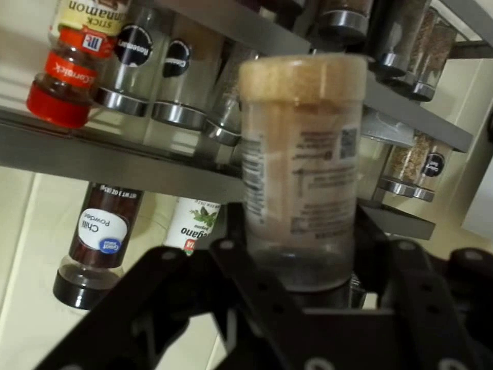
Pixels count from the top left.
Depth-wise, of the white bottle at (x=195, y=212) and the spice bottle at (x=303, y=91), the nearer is the spice bottle.
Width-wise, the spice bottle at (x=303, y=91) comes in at 3.9cm.
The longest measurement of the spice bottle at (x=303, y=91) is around 8.0cm.
